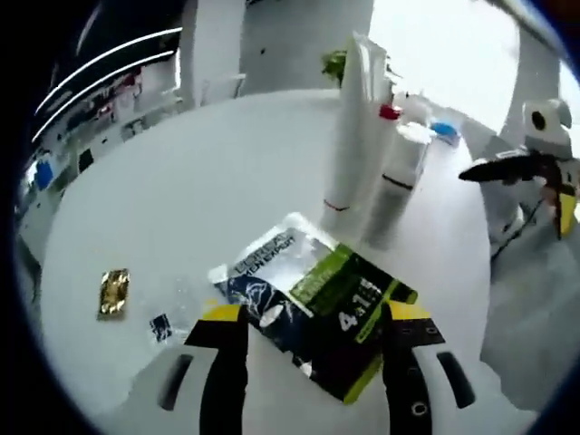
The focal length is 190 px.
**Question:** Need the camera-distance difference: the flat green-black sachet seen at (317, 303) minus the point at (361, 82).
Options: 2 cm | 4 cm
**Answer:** 4 cm

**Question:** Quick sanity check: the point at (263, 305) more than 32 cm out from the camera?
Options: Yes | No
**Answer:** No

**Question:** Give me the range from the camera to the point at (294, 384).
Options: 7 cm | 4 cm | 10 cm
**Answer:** 10 cm

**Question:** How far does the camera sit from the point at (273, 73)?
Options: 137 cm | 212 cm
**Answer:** 212 cm

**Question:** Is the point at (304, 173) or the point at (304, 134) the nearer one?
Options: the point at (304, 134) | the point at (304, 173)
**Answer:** the point at (304, 173)

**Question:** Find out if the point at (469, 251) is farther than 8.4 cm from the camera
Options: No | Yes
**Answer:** Yes

